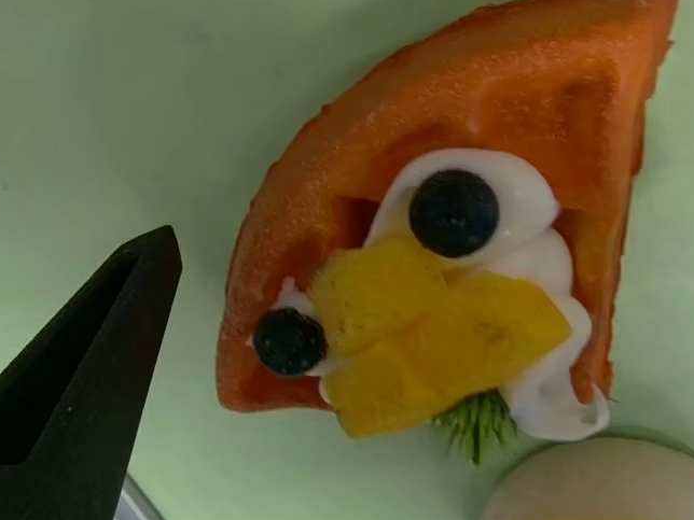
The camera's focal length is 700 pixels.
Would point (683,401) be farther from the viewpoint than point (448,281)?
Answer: yes
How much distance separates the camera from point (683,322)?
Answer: 16.1cm
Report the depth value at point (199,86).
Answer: 15.3cm
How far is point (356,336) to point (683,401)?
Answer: 10.5cm
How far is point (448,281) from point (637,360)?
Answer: 8.5cm
